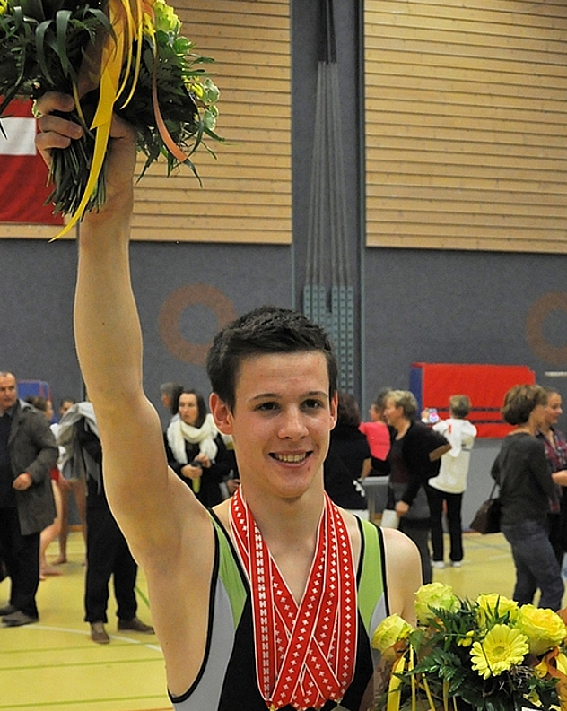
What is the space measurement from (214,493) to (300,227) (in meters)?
6.09

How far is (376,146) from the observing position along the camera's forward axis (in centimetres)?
1317

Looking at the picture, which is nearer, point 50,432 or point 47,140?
point 47,140

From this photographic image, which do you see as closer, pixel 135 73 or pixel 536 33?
pixel 135 73

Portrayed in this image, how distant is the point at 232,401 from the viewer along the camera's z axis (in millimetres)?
1908

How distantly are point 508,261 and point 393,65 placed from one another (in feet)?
10.3

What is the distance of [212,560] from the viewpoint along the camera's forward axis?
6.09 feet

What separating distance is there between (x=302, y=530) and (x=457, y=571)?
25.7ft

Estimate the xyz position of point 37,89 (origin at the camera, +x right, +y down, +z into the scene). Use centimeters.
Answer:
(-37, -40, 148)

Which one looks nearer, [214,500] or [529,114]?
[214,500]

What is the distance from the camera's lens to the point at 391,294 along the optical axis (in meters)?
13.3

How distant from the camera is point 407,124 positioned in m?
13.3

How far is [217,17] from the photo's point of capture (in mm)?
12620

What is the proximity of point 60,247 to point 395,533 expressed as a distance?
10.5 m

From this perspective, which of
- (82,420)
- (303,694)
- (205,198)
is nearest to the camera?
(303,694)

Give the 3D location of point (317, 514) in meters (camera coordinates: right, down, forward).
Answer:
(0.07, 0.32, 1.97)

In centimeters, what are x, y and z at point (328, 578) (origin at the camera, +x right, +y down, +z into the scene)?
(9, 43, 189)

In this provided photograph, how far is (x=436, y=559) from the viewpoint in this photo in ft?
31.0

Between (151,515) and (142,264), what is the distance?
10886 mm

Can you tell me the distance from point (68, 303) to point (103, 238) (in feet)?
35.7

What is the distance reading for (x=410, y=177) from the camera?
13.3m

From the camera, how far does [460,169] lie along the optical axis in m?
13.5

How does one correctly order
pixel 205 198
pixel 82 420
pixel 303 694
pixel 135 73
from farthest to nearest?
pixel 205 198 → pixel 82 420 → pixel 303 694 → pixel 135 73
